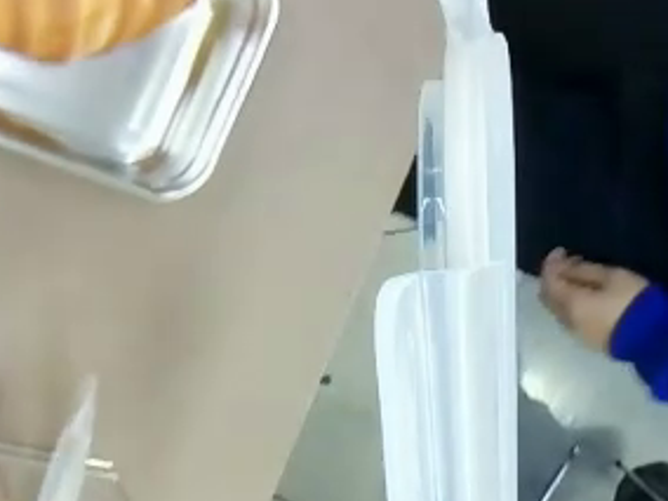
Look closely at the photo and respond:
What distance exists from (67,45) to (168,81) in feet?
0.249

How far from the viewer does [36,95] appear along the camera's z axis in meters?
0.410

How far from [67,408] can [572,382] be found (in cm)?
185.7

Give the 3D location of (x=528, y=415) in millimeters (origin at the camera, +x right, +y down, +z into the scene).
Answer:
(478, 404, 2044)

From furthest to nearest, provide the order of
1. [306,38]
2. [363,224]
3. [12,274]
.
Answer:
[363,224], [306,38], [12,274]

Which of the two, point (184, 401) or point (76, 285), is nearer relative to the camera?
point (76, 285)

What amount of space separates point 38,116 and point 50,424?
168 millimetres

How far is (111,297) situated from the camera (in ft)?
1.502

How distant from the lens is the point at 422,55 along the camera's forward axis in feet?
1.744

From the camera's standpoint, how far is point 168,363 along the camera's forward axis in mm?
486

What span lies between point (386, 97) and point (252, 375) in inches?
7.47

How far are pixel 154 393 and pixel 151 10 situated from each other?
8.54 inches

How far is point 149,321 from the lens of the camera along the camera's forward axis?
47.3 cm

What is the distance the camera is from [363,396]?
173.2 centimetres

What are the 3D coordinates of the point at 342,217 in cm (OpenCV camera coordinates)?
(0.5, -2.1, 52.9)

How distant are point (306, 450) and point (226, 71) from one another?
131.9 centimetres

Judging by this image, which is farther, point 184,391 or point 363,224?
point 363,224

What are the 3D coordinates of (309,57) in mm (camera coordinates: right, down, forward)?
(-15, -112, 488)

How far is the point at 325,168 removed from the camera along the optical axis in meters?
0.513

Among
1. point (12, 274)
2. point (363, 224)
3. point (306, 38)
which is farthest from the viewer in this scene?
point (363, 224)

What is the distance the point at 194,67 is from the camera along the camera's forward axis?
0.451 meters

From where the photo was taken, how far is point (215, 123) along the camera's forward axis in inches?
16.67

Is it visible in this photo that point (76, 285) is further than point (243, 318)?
No
